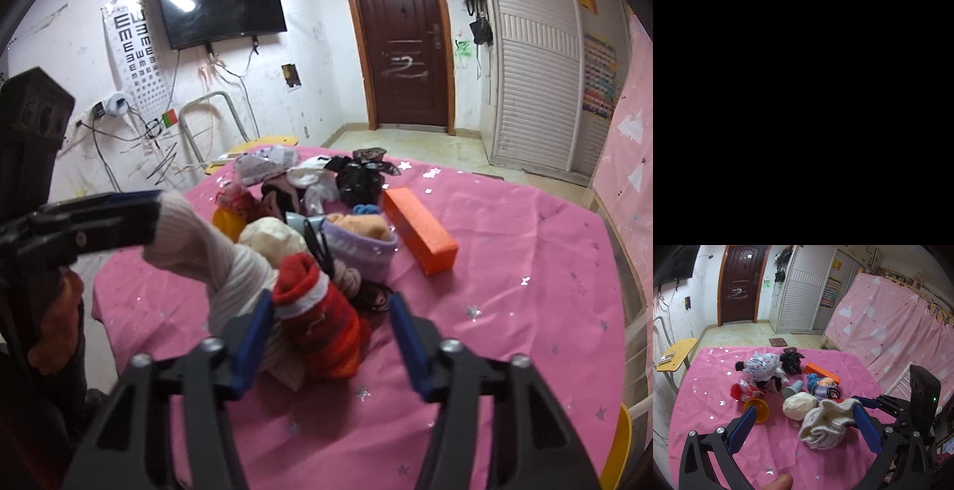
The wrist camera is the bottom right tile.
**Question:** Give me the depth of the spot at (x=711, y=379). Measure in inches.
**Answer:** 7.8

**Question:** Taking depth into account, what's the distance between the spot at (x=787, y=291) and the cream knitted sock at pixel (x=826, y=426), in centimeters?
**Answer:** 198.5

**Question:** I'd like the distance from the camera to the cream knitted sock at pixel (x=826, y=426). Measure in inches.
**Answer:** 5.3

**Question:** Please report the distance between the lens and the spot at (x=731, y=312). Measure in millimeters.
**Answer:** 1791

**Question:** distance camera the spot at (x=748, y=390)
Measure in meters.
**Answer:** 0.159

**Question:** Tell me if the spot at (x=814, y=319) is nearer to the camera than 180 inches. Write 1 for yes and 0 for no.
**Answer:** 1

